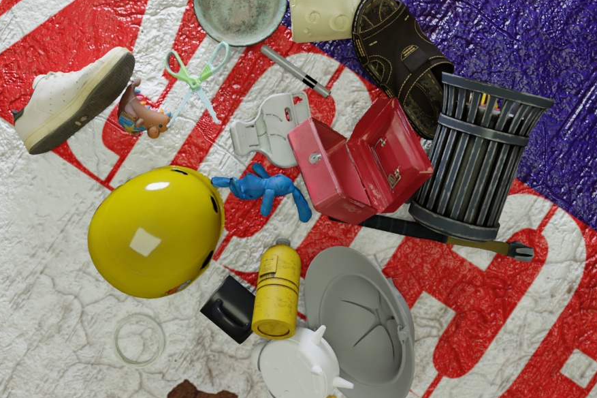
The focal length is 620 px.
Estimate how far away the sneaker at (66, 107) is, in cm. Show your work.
Edges: (19, 138), (130, 51)
True size across the line of sight ≈ 23.6 cm
Size in the image = √((130 - 19)² + (138 - 51)²) = 141 px
Depth = focal length · true size / size in the image = 620 · 23.6 / 141 = 103.8 cm
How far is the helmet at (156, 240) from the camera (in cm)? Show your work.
Edges: (87, 231), (222, 231)
True size across the line of sight ≈ 21.9 cm
Size in the image = 222 - 87 = 135 px
Depth = focal length · true size / size in the image = 620 · 21.9 / 135 = 100.6 cm
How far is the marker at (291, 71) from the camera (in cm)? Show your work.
Edges: (261, 47), (329, 95)
True size across the line of sight ≈ 14.2 cm
Size in the image = √((329 - 261)² + (95 - 47)²) = 83 px
Depth = focal length · true size / size in the image = 620 · 14.2 / 83 = 106.1 cm
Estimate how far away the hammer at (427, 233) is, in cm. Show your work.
Edges: (368, 218), (534, 254)
True size across the line of sight ≈ 27.9 cm
Size in the image = √((534 - 368)² + (254 - 218)²) = 170 px
Depth = focal length · true size / size in the image = 620 · 27.9 / 170 = 101.8 cm
